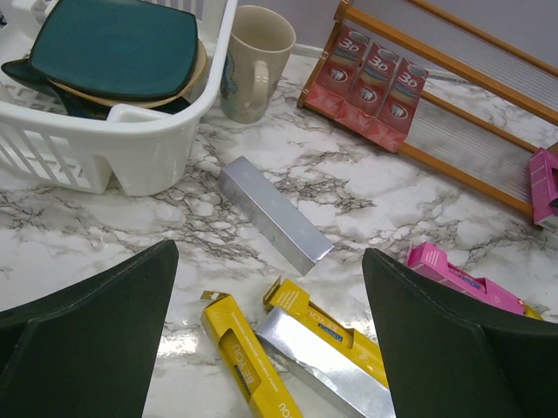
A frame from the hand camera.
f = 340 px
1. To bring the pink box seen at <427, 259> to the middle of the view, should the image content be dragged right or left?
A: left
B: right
A
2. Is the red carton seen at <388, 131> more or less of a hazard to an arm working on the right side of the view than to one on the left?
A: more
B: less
A
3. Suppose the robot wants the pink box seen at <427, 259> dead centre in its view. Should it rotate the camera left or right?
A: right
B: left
A
